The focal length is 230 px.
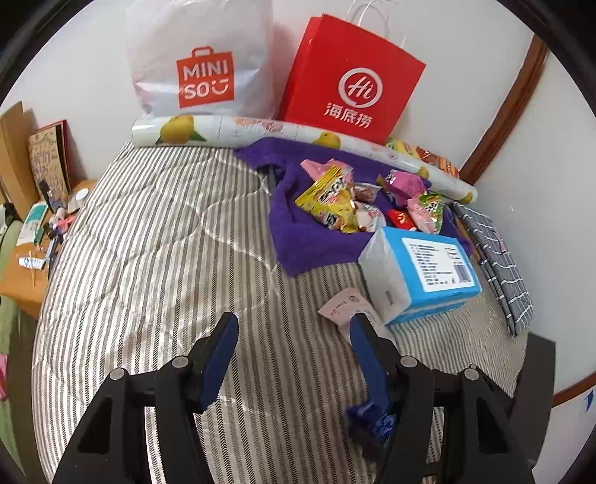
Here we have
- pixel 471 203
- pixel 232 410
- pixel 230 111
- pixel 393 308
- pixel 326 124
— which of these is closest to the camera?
pixel 232 410

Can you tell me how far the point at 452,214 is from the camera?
1.444 feet

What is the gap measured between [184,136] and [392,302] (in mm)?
360

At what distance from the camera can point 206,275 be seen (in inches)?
7.86

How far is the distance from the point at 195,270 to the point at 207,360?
0.464 ft

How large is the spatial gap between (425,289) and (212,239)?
0.707 feet

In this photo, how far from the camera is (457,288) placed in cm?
20.4

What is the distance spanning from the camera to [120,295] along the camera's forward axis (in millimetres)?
160

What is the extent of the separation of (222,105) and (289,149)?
0.133 metres

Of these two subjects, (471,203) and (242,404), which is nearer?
(242,404)

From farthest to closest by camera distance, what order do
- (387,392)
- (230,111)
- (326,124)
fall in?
(326,124), (230,111), (387,392)

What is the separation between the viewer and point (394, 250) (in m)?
0.206

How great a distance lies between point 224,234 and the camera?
0.235 m

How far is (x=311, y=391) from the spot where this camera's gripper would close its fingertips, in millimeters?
80

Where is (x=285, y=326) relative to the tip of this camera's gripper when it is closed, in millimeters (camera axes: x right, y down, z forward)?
(-7, 24, 63)

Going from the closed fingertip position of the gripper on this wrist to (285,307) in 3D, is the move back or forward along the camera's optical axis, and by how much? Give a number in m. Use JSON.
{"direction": "forward", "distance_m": 0.074}

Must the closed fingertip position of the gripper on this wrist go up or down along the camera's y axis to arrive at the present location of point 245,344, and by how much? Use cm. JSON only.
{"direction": "down", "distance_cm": 3.5}

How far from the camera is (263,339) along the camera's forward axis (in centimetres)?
18.0

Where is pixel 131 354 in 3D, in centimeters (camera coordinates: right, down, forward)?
(-12.9, 7.6, 13.5)

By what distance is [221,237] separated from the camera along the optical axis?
232 mm

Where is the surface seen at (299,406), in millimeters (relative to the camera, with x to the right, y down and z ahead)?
(4, 116, 152)

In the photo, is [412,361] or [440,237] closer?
[412,361]

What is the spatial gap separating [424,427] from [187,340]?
6.68 inches

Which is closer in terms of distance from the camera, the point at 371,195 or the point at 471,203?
the point at 371,195

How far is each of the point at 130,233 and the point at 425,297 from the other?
0.994ft

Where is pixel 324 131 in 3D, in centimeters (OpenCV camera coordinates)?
(5.2, -21.9, 34.7)

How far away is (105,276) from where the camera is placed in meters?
0.164
